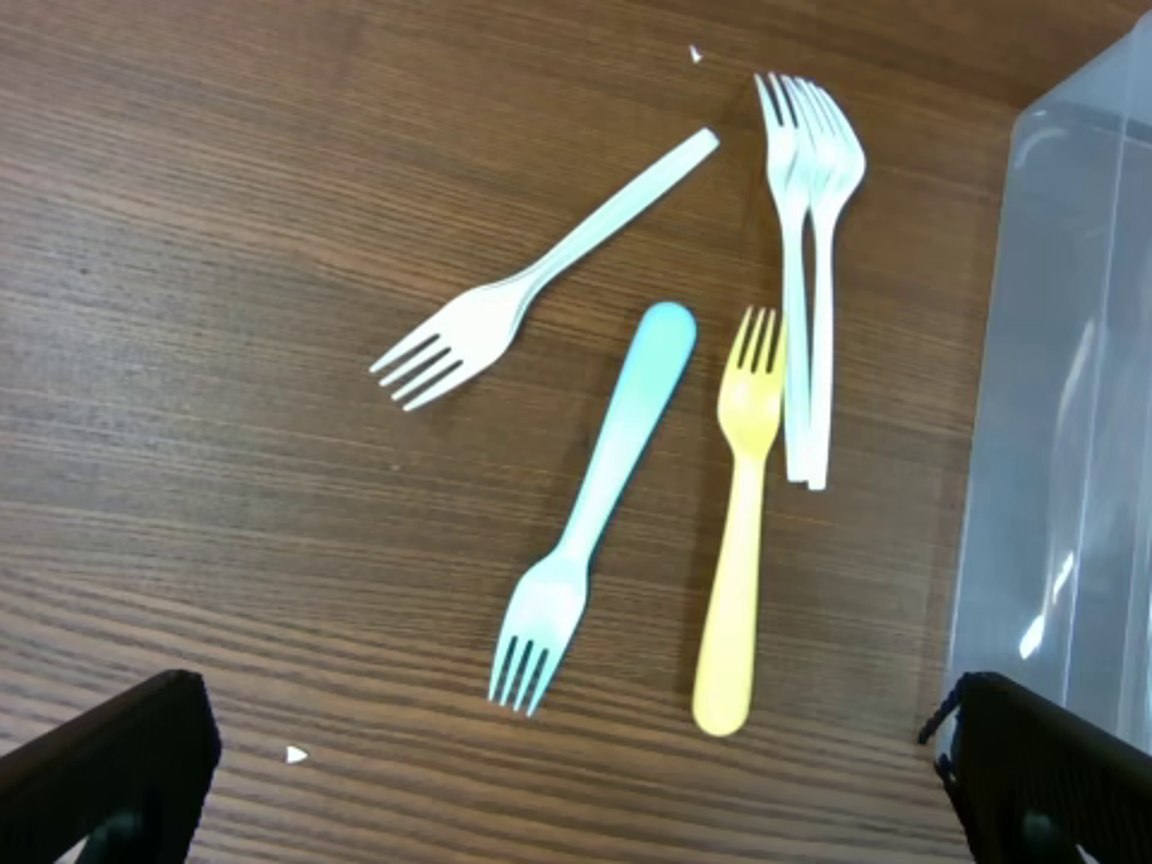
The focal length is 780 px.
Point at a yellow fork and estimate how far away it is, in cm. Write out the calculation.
Location: (754, 370)
Edges: (722, 736), (758, 310)
Span in pixels = √((758 − 722)² + (736 − 310)²) = 428 px
Actual span ≈ 16.2 cm
Depth = focal length × actual span / span in pixels = 780 × 16.2 / 428 = 29.5 cm
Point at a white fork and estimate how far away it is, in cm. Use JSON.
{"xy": [466, 334], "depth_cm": 28.2}
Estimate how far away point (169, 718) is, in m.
0.09
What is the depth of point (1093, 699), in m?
0.23
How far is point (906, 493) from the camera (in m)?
0.32
